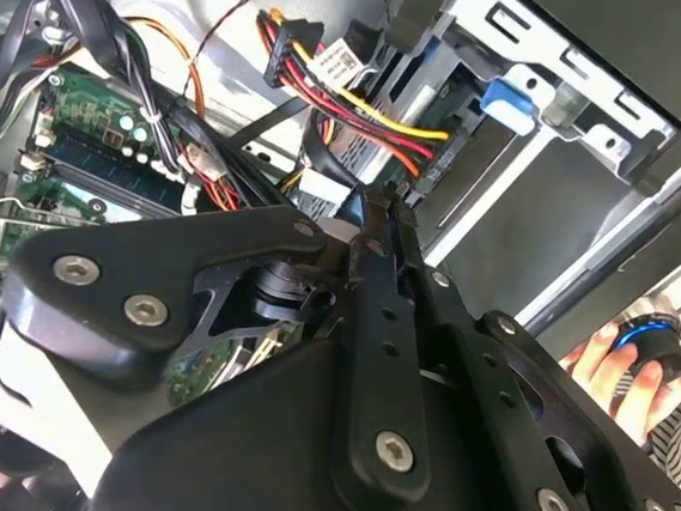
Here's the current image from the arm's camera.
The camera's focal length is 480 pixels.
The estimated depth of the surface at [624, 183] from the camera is 16.9cm.
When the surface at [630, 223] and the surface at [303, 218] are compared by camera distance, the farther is the surface at [630, 223].
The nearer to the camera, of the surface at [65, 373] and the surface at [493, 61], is the surface at [65, 373].
